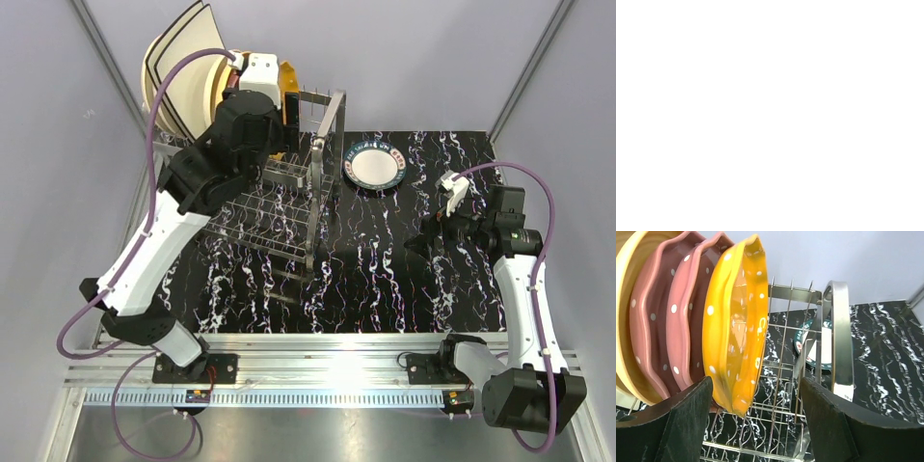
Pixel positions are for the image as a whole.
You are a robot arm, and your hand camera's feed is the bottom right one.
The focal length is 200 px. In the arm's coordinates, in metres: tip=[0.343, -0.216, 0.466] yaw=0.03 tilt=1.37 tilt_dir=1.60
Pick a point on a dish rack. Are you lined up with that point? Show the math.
Dish rack: at (837, 333)
Spot straight below the gripper: (755, 442)
Gap right in the picture ~ 0.087 m
Gap up in the picture ~ 0.073 m
Picture right, in the arm's axes = (cos(yaw), sin(yaw)) = (cos(0.03), sin(0.03)) = (1.000, 0.030)
Picture up, in the arm's axes = (-sin(yaw), cos(yaw)) = (-0.030, 1.000)
Move = gap right * picture right + gap up * picture up = 0.087 * (1.000, 0.030) + 0.073 * (-0.030, 1.000) = (0.085, 0.076) m
Goal = tip + move = (0.343, -0.216) + (0.085, 0.076) = (0.428, -0.140) m
Distance to move = sqrt(0.085**2 + 0.076**2) = 0.114 m
Lined up (within 0.02 m)? 0.114 >= 0.02, so no
